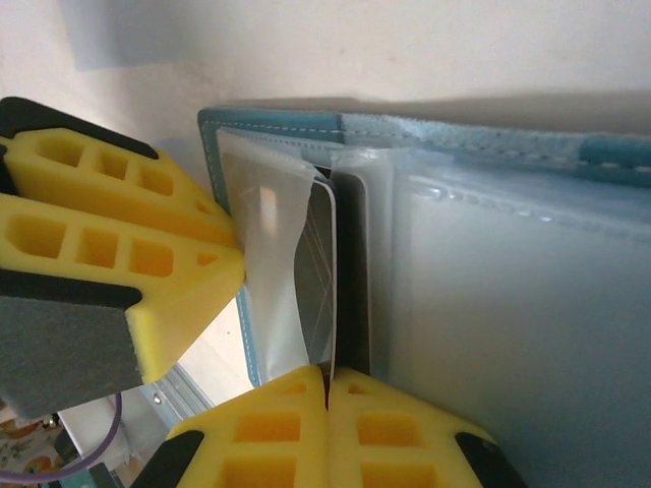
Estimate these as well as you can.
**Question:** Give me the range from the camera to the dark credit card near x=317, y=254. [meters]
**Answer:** The camera sees the dark credit card near x=317, y=254 at a depth of 0.088 meters.

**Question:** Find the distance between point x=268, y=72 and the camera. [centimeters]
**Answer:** The estimated depth of point x=268, y=72 from the camera is 9.1 centimeters.

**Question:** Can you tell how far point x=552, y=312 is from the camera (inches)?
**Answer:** The range from the camera to point x=552, y=312 is 2.4 inches.

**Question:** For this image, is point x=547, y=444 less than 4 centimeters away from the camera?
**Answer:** Nope.

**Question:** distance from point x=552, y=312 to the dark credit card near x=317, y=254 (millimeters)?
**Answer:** A straight line from point x=552, y=312 to the dark credit card near x=317, y=254 would be 46 millimeters long.

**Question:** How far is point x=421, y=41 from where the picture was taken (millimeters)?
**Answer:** The camera sees point x=421, y=41 at a depth of 62 millimeters.

